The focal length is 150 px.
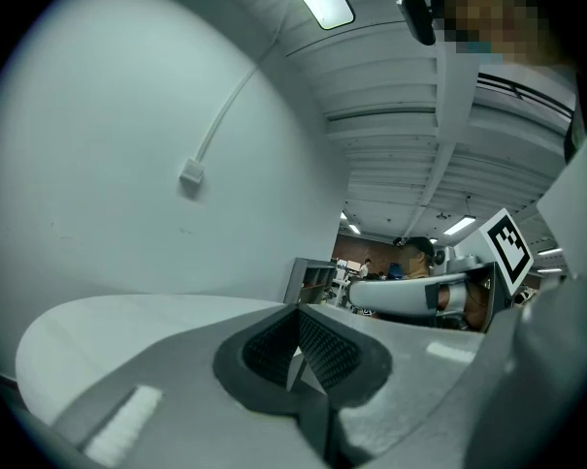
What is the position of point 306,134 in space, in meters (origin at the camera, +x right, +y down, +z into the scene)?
(0.108, -0.862, 1.102)

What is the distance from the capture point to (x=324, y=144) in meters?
1.372

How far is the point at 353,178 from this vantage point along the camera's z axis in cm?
239.3

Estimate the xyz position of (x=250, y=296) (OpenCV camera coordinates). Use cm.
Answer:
(-30.0, 43.5, 96.7)

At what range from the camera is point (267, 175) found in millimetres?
892

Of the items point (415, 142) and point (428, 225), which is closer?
point (415, 142)

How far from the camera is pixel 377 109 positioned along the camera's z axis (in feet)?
3.227

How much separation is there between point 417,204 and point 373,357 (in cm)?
329.9

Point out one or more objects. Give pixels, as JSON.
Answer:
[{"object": "tabletop", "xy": [129, 318]}]

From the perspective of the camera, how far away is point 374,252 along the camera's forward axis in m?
4.912

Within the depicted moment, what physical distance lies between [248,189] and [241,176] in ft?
0.284

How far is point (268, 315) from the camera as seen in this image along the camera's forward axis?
0.292 ft

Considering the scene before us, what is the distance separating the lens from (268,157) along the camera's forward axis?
860 mm

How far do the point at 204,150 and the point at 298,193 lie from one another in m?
0.777

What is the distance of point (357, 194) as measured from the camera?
2928 millimetres

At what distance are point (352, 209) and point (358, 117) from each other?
291.5 cm

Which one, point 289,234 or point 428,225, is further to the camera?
point 428,225

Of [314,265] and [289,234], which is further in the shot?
[314,265]
